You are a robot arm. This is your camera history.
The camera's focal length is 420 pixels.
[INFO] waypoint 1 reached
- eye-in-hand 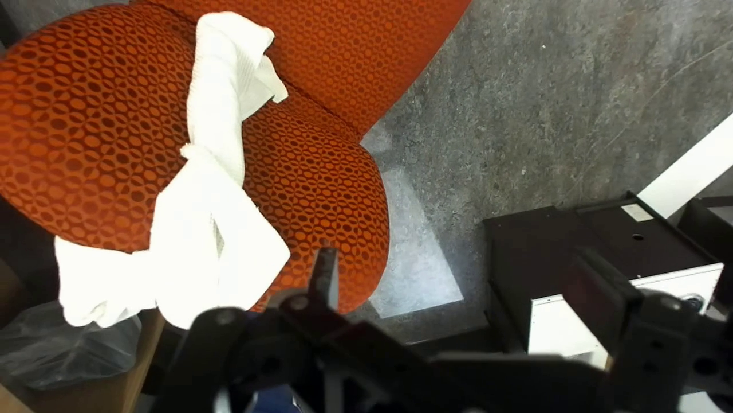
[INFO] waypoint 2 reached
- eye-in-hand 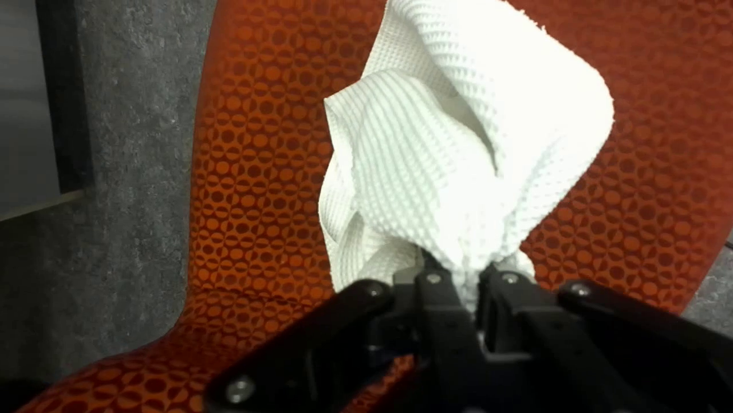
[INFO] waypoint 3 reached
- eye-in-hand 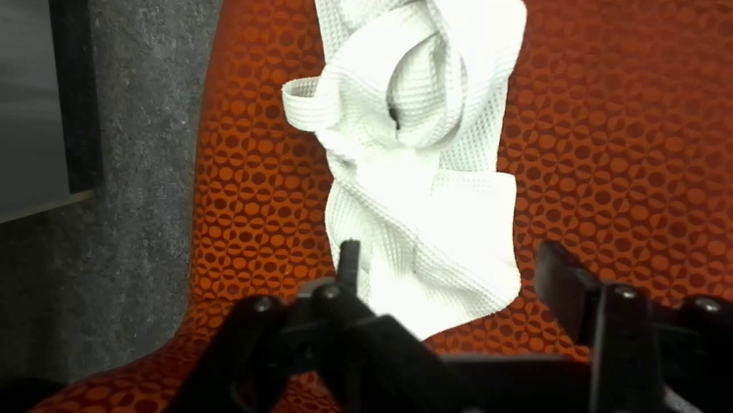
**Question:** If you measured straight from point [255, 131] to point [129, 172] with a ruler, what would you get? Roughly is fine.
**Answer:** around 0.78 metres

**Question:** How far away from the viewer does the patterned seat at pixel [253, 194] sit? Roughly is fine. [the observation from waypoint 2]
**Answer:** around 0.42 metres

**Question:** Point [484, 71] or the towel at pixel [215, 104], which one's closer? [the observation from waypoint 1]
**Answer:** the towel at pixel [215, 104]

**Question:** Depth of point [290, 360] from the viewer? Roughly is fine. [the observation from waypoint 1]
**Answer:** around 0.12 metres

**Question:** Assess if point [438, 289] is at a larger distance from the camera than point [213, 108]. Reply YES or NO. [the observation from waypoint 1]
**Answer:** YES

